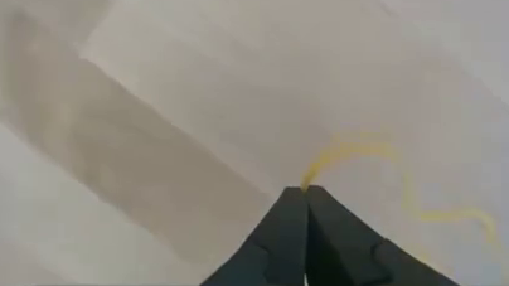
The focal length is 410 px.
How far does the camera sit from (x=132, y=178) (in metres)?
0.185

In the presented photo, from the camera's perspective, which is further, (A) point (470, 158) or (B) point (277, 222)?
(A) point (470, 158)

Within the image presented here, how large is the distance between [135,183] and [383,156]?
111 millimetres

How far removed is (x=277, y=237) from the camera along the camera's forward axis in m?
0.076

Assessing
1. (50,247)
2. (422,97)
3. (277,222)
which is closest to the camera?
(277,222)

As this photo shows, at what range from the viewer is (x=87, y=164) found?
0.606 ft

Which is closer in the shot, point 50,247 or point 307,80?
point 307,80

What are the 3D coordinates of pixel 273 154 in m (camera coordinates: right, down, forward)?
(0.008, 0.005, 0.179)

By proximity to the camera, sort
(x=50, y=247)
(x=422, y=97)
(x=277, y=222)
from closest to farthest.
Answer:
1. (x=277, y=222)
2. (x=422, y=97)
3. (x=50, y=247)

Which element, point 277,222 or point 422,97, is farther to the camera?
point 422,97

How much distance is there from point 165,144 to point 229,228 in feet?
0.157

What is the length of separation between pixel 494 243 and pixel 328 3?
12.8cm

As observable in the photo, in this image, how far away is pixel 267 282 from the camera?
61 millimetres

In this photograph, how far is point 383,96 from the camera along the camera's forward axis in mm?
171

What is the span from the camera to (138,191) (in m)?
0.185

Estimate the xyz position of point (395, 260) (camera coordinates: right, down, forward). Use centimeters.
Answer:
(2.3, 2.0, 6.8)

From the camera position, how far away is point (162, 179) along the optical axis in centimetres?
18.4

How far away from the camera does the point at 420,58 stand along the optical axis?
168 mm

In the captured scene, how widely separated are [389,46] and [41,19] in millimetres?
148

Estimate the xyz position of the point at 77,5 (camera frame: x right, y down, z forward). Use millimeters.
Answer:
(-75, -58, 173)

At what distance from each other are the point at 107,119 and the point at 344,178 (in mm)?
107

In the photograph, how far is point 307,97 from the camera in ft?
0.569

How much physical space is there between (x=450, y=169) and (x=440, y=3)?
6.9 centimetres
